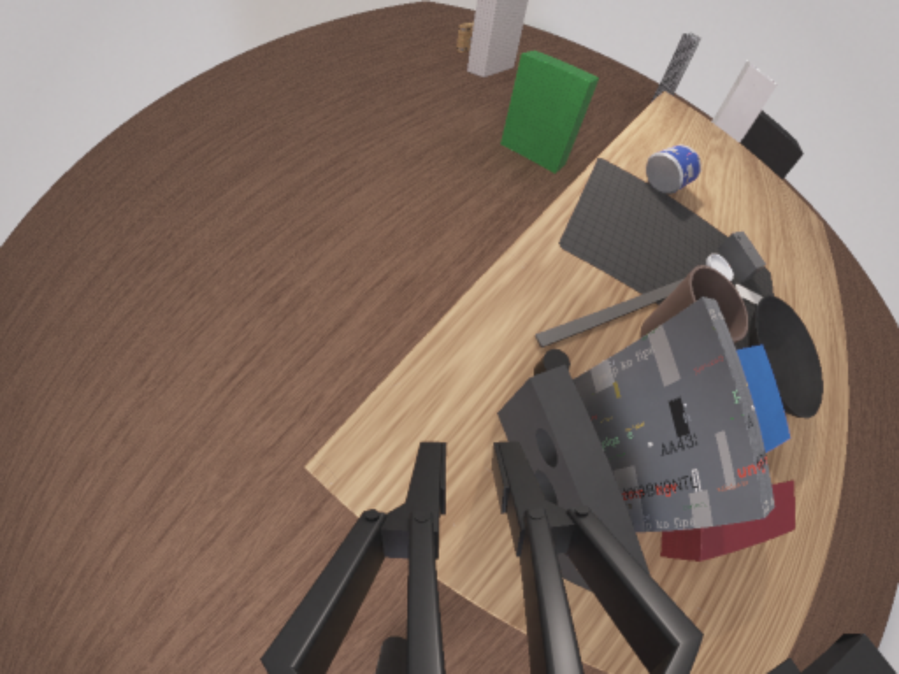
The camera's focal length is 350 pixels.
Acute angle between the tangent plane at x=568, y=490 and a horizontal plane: 89°
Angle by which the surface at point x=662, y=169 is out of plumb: 0°
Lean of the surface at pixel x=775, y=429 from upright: 90°
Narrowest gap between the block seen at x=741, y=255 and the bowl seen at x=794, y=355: 5.5cm
